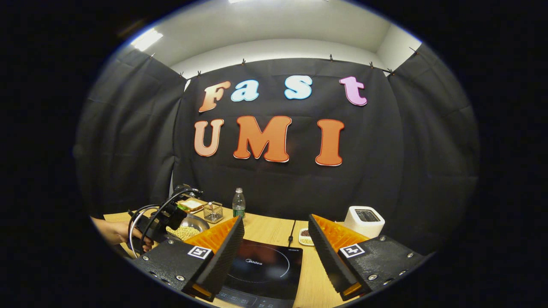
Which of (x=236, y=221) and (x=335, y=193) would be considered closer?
(x=236, y=221)

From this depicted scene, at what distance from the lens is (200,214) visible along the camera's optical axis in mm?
669

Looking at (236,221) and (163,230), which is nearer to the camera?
(236,221)

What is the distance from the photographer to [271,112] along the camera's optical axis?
0.77 metres

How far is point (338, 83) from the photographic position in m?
0.66

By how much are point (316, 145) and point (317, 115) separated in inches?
7.69

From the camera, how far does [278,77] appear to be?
74.6 cm

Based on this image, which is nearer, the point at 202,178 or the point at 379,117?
the point at 379,117

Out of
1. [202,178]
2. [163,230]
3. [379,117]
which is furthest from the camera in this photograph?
[202,178]

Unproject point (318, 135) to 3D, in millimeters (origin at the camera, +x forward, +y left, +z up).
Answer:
(717, -249, 196)

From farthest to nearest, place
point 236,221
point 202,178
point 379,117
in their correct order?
point 202,178
point 379,117
point 236,221

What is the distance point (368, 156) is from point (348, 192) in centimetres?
25.6

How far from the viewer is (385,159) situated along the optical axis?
632 mm

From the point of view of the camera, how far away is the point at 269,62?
0.75m

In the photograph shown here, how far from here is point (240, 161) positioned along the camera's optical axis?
0.85 metres

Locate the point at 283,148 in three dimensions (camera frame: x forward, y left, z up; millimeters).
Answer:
(768, -61, 117)

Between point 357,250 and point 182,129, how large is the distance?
1.30 metres

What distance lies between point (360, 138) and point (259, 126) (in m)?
0.59

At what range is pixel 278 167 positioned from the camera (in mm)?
786

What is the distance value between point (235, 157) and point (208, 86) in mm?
731

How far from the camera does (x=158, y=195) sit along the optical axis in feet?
2.81

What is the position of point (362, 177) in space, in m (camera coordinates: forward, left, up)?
(0.673, -0.505, -0.066)

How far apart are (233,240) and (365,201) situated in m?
0.82
